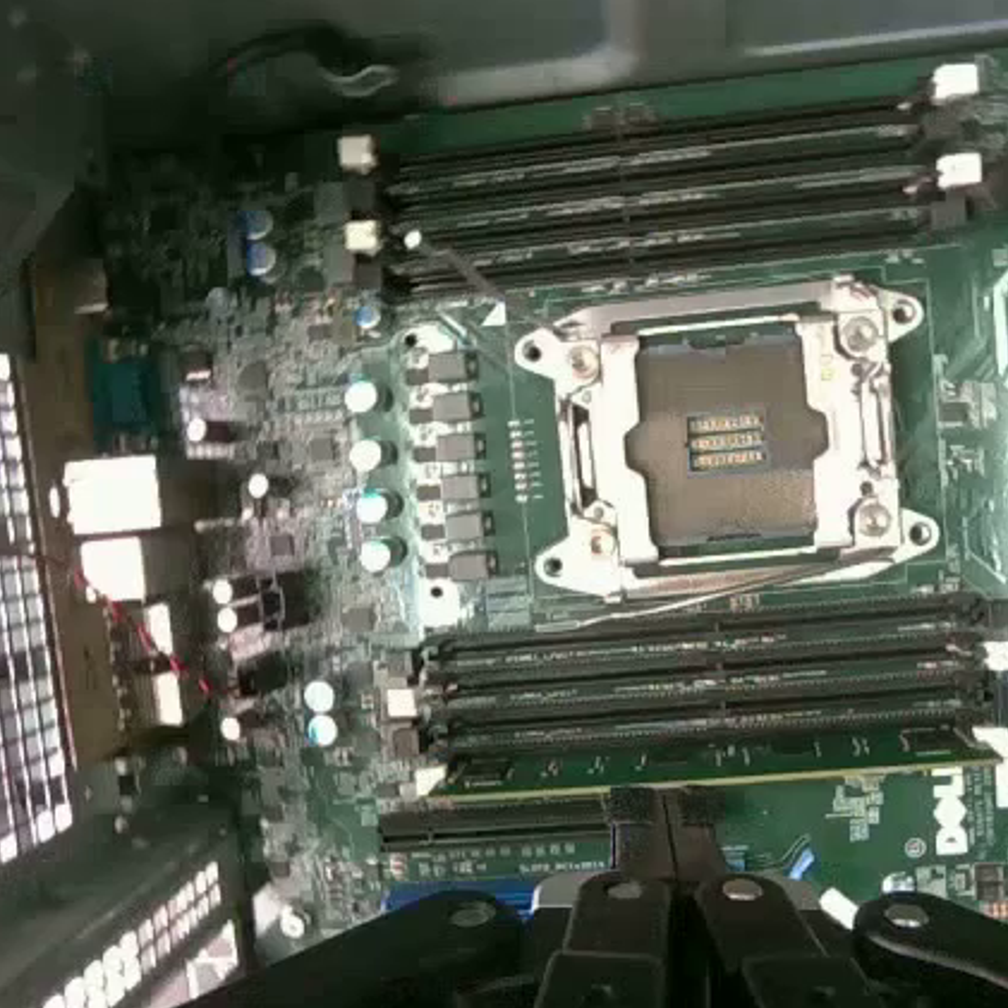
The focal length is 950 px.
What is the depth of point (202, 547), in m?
0.255
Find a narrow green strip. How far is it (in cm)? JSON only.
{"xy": [798, 757], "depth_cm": 24.4}
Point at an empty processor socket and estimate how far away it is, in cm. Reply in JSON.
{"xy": [721, 436], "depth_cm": 24.1}
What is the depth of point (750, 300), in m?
0.239
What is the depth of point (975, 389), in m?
0.236
